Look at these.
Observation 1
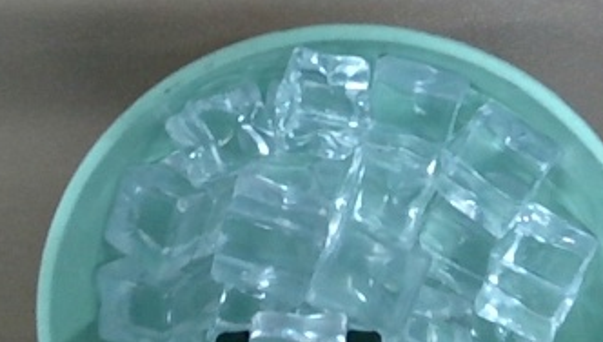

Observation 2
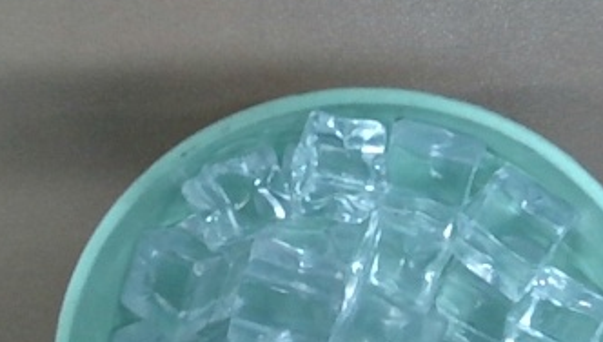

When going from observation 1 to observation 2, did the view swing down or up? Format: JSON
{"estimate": "up"}
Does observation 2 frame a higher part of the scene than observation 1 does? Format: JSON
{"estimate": "yes"}
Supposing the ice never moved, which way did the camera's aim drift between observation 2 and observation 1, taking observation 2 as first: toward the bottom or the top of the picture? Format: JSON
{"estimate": "the bottom"}
